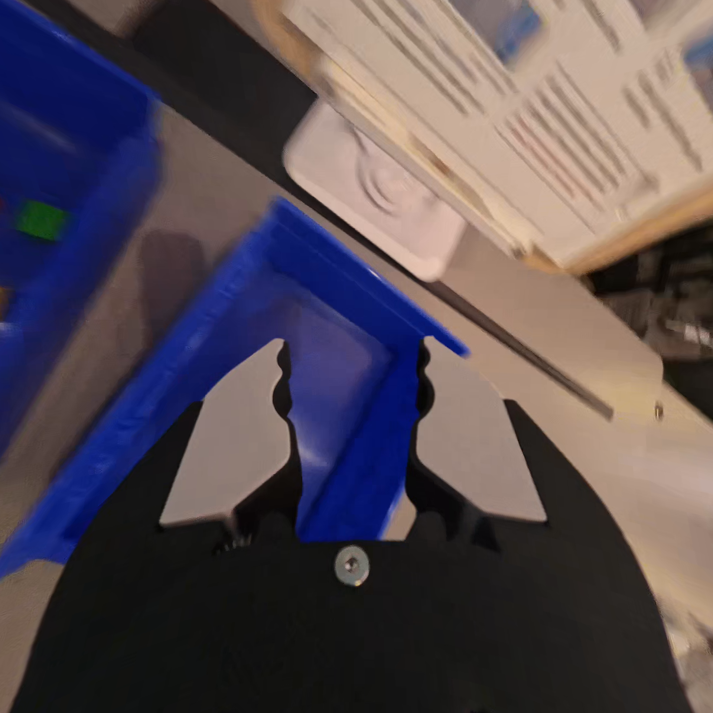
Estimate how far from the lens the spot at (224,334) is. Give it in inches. roughly 11.5 inches
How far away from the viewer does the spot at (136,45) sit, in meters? roughly 0.270 meters
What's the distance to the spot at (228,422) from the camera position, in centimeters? roughly 8.4 centimeters
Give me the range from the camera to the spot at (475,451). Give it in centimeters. roughly 7.5 centimeters
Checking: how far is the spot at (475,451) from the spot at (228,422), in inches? roughly 2.6 inches
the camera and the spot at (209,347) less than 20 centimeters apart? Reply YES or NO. NO
